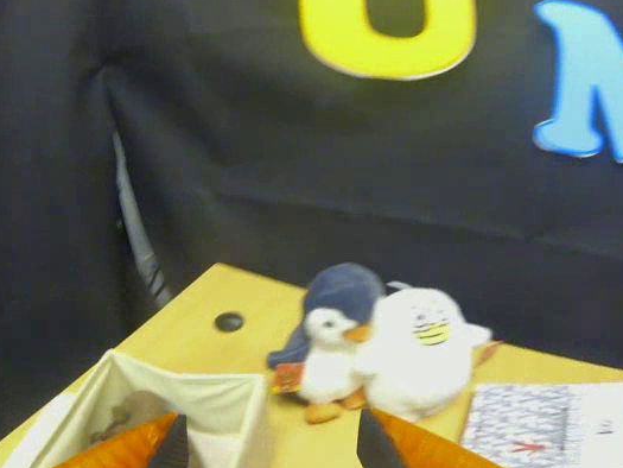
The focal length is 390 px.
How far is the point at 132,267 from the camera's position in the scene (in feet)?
3.313

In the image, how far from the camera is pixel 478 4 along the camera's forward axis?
0.460 metres

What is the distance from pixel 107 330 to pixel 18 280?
0.333 metres

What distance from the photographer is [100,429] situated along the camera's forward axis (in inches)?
13.60

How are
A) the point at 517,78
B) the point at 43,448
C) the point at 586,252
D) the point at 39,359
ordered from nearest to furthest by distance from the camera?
1. the point at 43,448
2. the point at 517,78
3. the point at 586,252
4. the point at 39,359

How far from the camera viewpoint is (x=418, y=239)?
68.7 centimetres

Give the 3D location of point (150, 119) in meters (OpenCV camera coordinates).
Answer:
(-0.360, -0.310, 0.805)

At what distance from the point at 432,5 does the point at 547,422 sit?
696 millimetres

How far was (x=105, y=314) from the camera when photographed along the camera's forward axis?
3.061 feet

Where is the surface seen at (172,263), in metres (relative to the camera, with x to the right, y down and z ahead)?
(-0.380, 0.088, 1.017)

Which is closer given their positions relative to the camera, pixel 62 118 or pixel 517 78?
pixel 517 78

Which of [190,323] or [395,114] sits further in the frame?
[190,323]

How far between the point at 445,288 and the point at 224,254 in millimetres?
506

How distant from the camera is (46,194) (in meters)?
0.726

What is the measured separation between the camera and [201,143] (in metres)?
0.790

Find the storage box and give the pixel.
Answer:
[235,419]

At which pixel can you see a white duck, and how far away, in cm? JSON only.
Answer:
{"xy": [419, 348], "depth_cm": 43.1}

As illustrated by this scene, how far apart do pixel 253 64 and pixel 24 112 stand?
0.495 m

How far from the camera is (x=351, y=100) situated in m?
0.625
